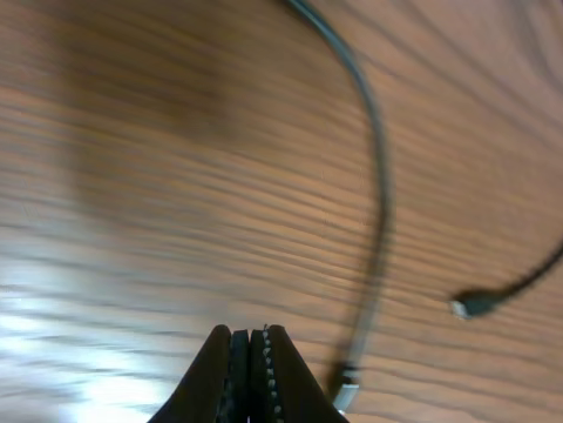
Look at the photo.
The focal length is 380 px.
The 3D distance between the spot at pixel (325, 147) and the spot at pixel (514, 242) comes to 14.4 centimeters.
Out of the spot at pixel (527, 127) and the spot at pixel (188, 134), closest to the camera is the spot at pixel (188, 134).
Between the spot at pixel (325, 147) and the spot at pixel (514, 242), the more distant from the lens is the spot at pixel (514, 242).
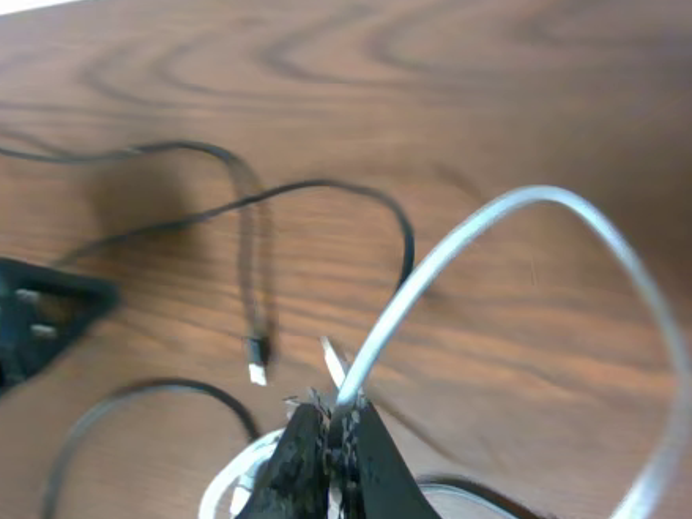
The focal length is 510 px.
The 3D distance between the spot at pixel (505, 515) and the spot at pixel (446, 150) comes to 22.6 centimeters.
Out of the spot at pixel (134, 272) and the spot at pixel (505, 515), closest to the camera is the spot at pixel (505, 515).
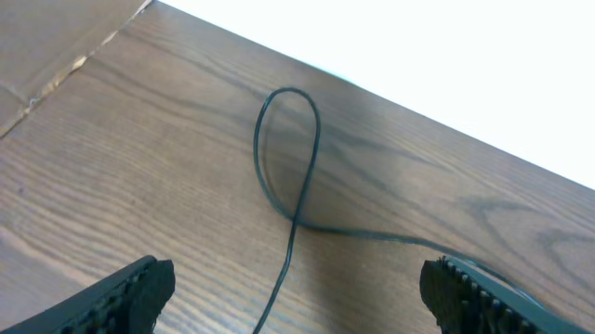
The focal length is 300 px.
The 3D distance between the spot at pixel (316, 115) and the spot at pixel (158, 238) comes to 23.1 centimeters.
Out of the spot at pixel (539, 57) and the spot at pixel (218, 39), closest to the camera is the spot at pixel (539, 57).
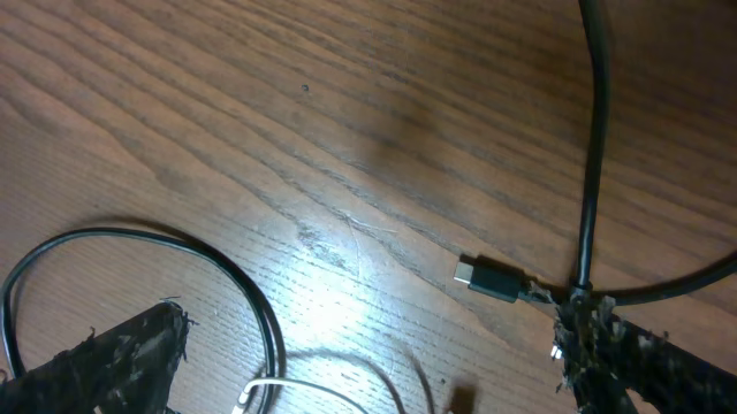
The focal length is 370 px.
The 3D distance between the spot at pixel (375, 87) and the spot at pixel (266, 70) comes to 5.2 centimeters.
